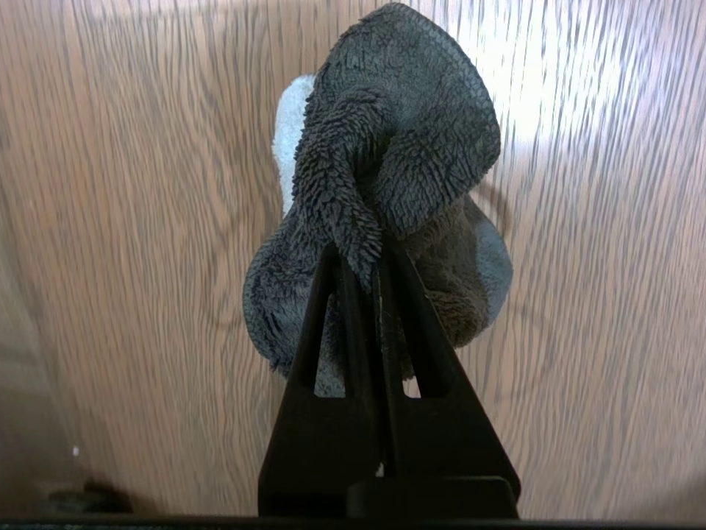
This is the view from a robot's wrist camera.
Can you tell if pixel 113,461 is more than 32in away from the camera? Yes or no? no
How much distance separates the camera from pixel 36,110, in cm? 33.4cm
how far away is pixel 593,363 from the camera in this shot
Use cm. 35.3cm
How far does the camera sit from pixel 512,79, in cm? 29.1cm
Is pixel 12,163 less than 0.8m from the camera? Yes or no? yes
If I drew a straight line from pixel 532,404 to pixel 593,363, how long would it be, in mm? 55mm
